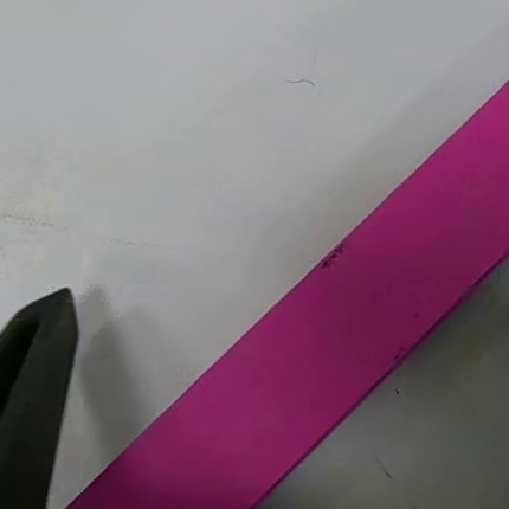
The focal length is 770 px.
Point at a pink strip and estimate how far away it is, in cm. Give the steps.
Position in the image: (184, 483)
Endpoints: (296, 284), (386, 375)
Size in the image = √((386 − 296)² + (375 − 284)²) = 128 px
True size ≈ 1.9 cm
Distance = focal length × true size ÷ size in the image = 770 × 1.9 ÷ 128 = 11.4 cm
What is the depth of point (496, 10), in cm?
13.8
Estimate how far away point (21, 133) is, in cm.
14.2
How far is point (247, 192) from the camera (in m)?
0.134
